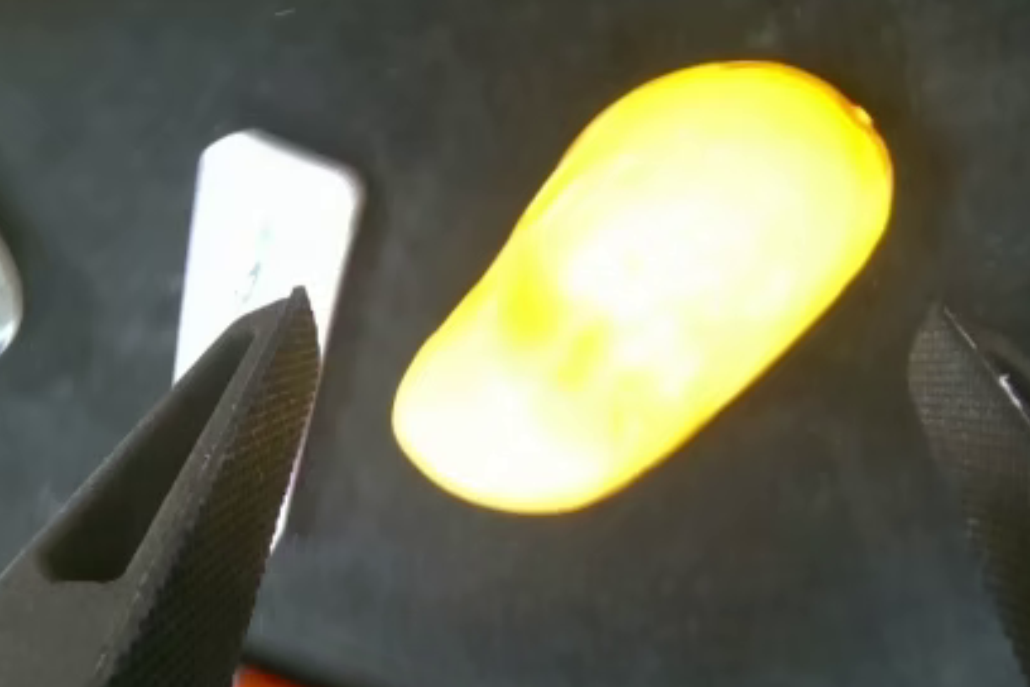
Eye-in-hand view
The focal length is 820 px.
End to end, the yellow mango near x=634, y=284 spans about 0.116 m.
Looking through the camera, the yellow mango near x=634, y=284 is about 0.148 m away.
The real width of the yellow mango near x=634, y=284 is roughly 0.054 m.
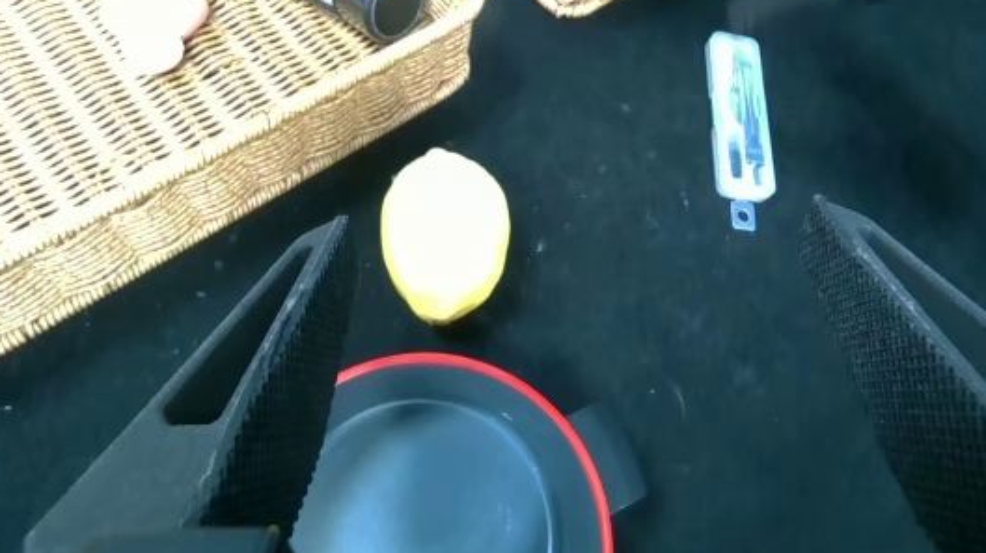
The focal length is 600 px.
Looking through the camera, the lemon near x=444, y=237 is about 0.282 m away.
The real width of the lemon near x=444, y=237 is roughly 0.062 m.
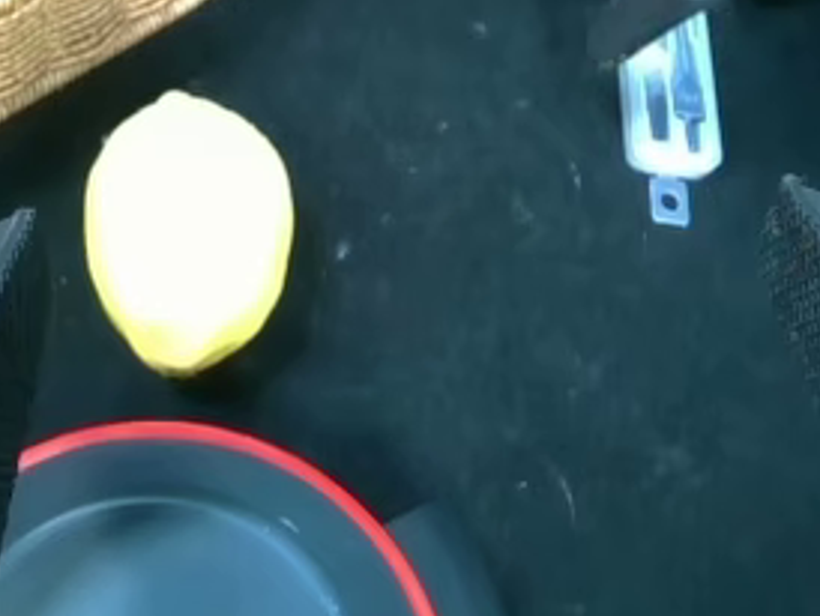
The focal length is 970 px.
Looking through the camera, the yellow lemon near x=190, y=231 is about 0.281 m away.
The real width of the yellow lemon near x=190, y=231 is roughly 0.067 m.
